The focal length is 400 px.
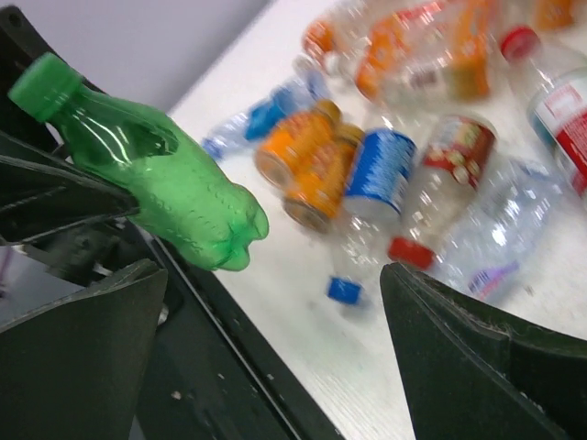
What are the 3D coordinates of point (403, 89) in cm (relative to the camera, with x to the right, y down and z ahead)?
(11.7, -14.0, 42.8)

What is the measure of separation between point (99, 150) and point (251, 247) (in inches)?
11.75

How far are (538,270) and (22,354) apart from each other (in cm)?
36.2

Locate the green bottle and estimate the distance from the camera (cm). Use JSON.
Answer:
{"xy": [169, 188], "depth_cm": 21.1}

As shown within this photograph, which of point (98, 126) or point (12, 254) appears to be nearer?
point (98, 126)

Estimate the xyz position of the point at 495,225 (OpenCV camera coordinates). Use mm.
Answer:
(173, 4, 345)

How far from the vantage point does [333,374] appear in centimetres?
36.6

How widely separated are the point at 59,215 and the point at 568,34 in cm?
49.7

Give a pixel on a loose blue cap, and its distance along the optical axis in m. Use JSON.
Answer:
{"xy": [345, 290], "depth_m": 0.360}

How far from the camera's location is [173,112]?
27.93 inches

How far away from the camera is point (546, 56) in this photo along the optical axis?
0.376 metres

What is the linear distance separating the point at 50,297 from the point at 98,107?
1.791 ft

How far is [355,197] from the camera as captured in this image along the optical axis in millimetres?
376

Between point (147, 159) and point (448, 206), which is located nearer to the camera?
point (147, 159)

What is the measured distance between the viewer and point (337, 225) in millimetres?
389

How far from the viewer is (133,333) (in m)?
0.117

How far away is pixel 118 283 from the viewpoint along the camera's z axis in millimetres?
112

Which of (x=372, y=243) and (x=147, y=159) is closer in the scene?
(x=147, y=159)

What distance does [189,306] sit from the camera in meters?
0.481
